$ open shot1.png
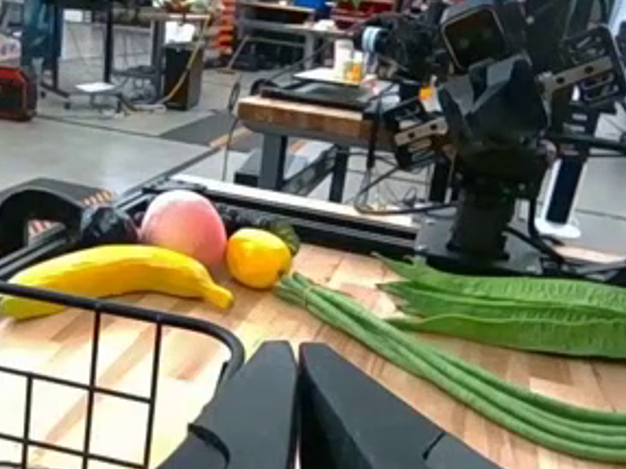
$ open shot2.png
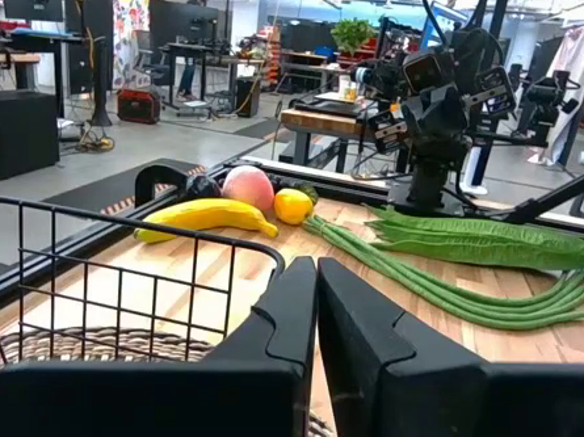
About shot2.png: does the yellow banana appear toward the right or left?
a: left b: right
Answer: a
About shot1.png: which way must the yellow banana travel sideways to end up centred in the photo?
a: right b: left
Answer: a
